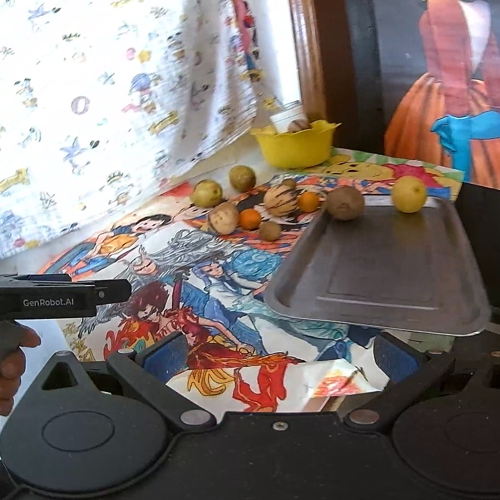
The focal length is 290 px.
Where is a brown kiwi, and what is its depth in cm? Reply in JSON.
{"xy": [345, 203], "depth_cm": 37.4}
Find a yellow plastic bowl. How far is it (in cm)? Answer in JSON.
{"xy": [297, 148], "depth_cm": 59.8}
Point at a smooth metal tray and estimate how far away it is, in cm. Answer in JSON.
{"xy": [385, 277], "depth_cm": 28.1}
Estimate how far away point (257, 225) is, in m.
0.41
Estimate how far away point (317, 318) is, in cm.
23.7
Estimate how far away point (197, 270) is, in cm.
31.9
